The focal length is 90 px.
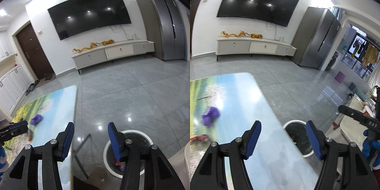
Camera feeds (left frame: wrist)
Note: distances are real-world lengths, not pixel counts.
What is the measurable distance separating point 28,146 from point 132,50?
2.022 m

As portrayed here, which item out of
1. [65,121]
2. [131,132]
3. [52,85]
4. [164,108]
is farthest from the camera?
[52,85]

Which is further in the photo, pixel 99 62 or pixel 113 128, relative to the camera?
pixel 99 62

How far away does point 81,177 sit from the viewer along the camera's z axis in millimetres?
433

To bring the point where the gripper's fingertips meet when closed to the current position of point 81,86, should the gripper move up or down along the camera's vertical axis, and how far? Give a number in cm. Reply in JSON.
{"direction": "up", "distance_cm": 18.7}

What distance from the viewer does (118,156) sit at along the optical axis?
0.062m

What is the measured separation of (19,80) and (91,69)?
2.126 metres

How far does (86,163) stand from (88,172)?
0.088 meters

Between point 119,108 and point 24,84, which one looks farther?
point 24,84

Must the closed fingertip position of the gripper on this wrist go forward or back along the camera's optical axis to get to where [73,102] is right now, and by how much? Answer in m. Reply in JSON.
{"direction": "forward", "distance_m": 0.271}

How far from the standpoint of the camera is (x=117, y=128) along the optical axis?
72.5 cm

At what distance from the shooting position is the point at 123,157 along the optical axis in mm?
58

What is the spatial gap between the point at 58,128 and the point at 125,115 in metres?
0.660

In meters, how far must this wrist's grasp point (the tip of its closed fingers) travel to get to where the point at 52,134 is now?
0.251

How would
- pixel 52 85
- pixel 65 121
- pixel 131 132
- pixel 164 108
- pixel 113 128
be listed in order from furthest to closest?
1. pixel 52 85
2. pixel 164 108
3. pixel 131 132
4. pixel 65 121
5. pixel 113 128

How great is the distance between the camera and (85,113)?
96.9 cm

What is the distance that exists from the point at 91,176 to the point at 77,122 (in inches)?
22.10

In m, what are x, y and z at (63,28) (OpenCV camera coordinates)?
(-0.605, -1.374, 1.383)

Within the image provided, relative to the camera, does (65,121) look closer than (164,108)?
Yes

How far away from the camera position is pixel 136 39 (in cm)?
167.2

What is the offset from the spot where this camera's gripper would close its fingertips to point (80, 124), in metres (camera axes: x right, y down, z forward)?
(-0.138, 0.247, 0.735)

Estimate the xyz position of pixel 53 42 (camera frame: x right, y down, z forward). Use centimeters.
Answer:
(-89.4, -117.6, 159.1)

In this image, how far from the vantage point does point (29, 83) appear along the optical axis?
7.817 ft

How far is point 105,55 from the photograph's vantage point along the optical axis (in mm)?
1651

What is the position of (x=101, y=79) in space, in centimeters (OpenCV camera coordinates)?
(11.0, -24.0, 141.7)

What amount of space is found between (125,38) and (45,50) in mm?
1845

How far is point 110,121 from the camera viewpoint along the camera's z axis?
804 millimetres
